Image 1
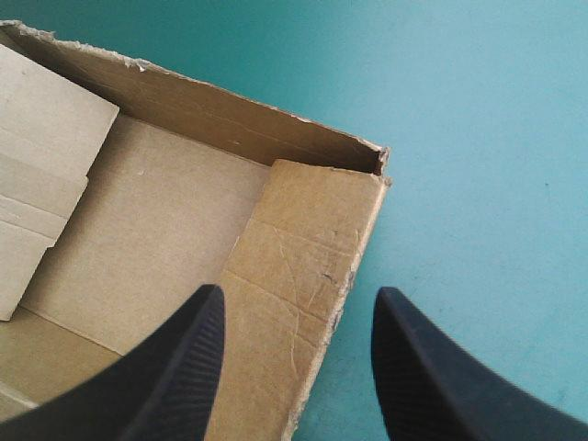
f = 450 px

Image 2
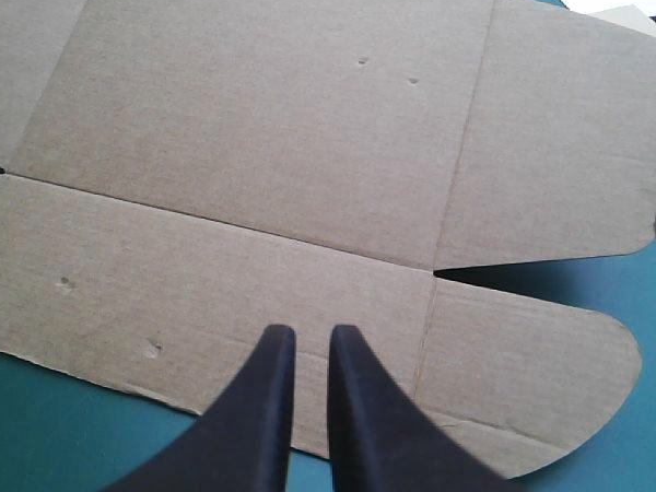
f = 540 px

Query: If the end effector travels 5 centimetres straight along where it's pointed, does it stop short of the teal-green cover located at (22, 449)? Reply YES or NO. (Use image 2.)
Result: YES.
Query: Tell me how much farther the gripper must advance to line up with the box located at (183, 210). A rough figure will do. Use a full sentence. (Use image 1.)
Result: The approach depth from the fingertips to the box located at (183, 210) is about 22 centimetres.
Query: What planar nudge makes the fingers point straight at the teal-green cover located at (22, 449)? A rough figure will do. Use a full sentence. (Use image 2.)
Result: Lining the jaws up with the teal-green cover located at (22, 449) requires a translation of 14 centimetres to the left and 12 centimetres down.
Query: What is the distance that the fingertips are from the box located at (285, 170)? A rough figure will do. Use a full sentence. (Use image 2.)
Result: The distance separating the box located at (285, 170) from the fingertips is 20 centimetres.
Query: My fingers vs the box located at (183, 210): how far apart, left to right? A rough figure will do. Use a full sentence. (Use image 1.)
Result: Taken left-right from the claw, the box located at (183, 210) is located 9 centimetres to the left.
